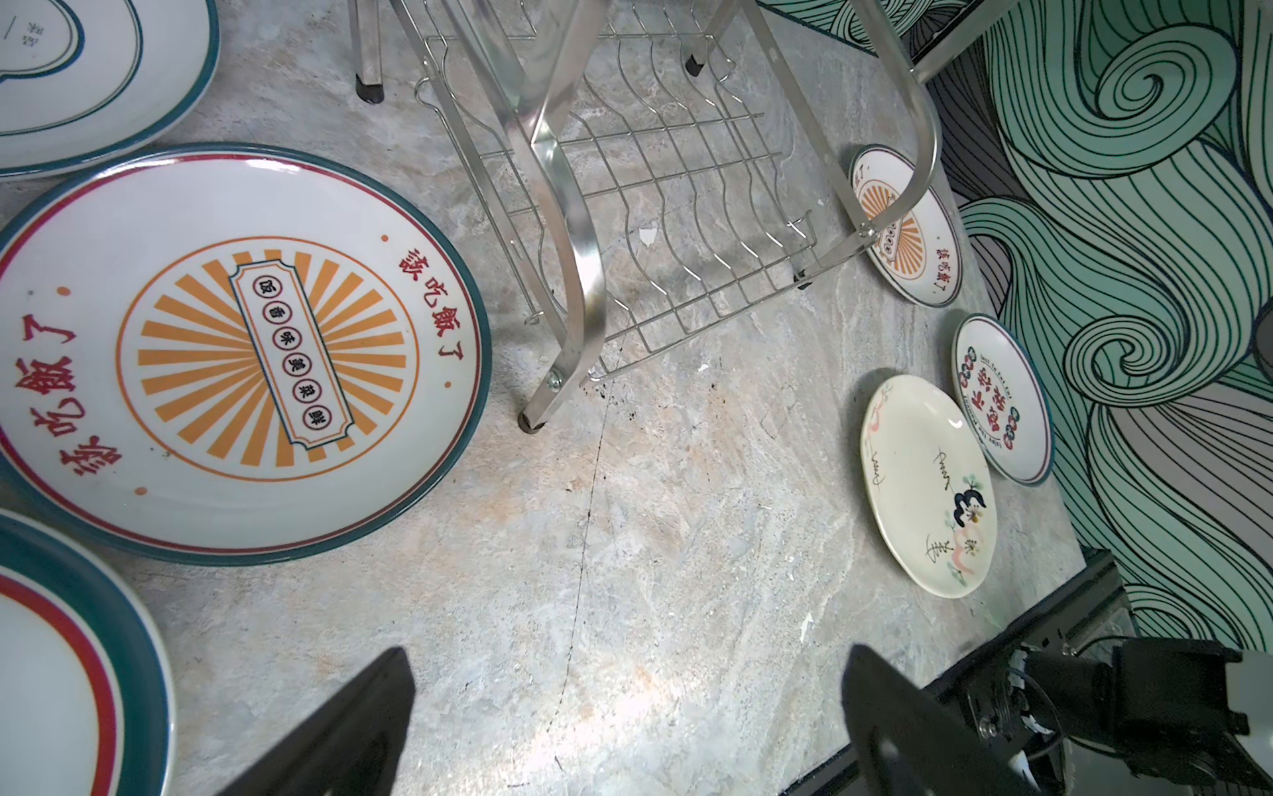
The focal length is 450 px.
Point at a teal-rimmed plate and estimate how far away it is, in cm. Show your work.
Pixel: (245, 388)
Opposite edges: (245, 144), (245, 563)
Apparent size = 563 − 144 = 419 px
True size ≈ 19.9 cm
Depth = focal length × true size ÷ apparent size = 450 × 19.9 ÷ 419 = 21.4 cm
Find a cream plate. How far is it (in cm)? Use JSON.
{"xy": [925, 471], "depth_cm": 46.3}
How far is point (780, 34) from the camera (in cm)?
54.8
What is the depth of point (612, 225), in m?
0.357
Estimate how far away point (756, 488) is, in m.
0.357
